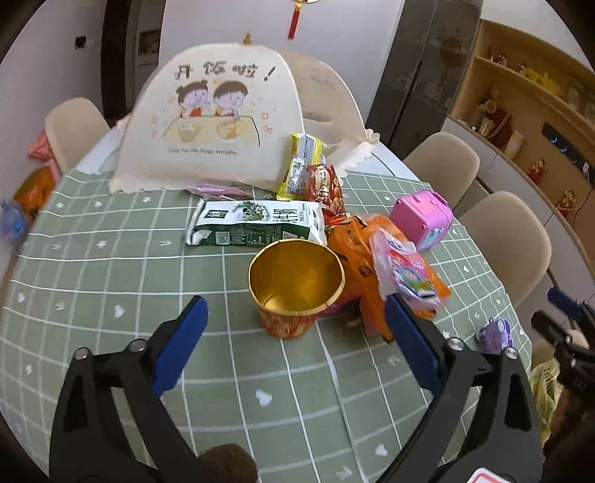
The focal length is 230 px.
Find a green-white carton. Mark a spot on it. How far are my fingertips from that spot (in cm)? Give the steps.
Where the fingertips would meet: at (294, 296), depth ~ 13.1 cm
Green-white carton: at (255, 222), depth ~ 25.8 cm
Ahead = object depth - fingertip depth = 25.8 - 13.1 = 12.7 cm
Right of the fingertips ~ -4.5 cm
Down from the fingertips ~ -5.1 cm
Straight-line distance = sqrt(ahead**2 + right**2 + down**2) = sqrt(12.7**2 + (-4.5)**2 + (-5.1)**2) = 14.4 cm
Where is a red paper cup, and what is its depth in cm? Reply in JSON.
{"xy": [295, 286], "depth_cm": 22.5}
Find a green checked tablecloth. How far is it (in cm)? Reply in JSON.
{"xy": [111, 282], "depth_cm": 19.9}
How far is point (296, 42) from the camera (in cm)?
125.6
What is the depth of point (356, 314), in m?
0.242
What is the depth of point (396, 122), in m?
1.455
